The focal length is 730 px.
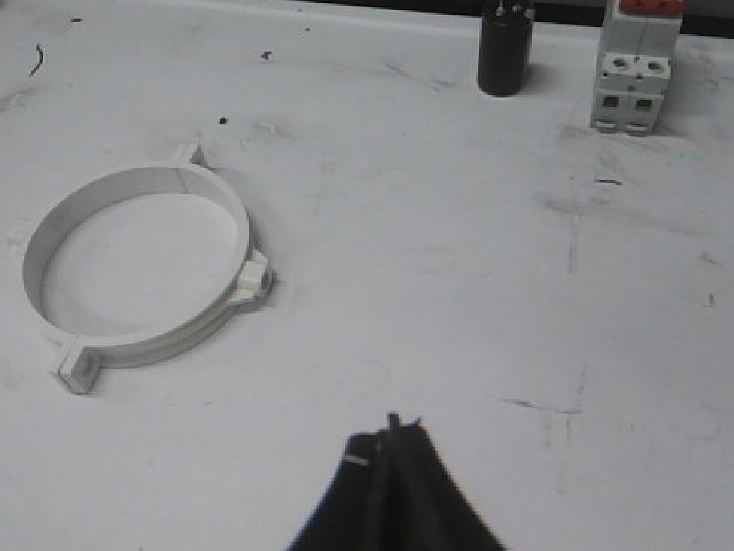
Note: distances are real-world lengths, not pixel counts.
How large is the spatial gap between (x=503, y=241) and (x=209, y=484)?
194 mm

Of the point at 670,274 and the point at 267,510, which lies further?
the point at 670,274

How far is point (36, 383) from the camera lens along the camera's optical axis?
366mm

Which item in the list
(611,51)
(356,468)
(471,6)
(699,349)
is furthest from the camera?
(471,6)

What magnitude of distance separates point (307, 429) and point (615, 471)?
0.454ft

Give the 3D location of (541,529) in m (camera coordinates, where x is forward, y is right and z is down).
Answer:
(0.306, 0.073, 0.106)

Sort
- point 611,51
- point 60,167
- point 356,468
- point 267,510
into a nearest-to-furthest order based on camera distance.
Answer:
point 356,468, point 267,510, point 611,51, point 60,167

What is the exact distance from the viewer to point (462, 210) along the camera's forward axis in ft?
1.342

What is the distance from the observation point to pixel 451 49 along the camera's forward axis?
487 mm

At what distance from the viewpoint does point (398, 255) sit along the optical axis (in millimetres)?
395

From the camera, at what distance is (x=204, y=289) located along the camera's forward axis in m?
0.392

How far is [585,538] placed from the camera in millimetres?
302

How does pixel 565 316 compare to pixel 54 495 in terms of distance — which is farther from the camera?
pixel 565 316

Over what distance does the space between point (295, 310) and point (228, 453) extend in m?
0.081

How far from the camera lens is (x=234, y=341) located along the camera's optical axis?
37.2 cm

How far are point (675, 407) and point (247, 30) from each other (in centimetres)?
36.8

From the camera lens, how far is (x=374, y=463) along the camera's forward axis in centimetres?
9.9

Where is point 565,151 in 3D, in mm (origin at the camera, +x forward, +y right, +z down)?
(428, 116, -72)

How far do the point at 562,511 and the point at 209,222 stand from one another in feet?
0.794

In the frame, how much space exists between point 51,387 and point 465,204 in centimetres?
23.5

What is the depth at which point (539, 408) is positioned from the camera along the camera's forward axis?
0.338 metres

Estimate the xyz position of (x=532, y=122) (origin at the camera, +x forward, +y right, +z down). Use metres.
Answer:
(0.444, 0.100, -0.092)

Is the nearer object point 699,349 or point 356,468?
point 356,468
